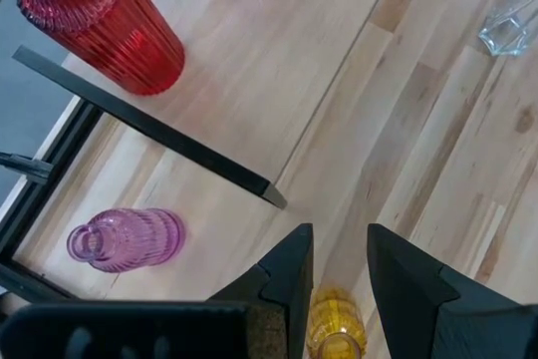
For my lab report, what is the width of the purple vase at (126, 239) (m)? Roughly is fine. Approximately 0.06 metres.
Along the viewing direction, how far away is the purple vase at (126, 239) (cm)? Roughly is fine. Estimated at 29 centimetres.
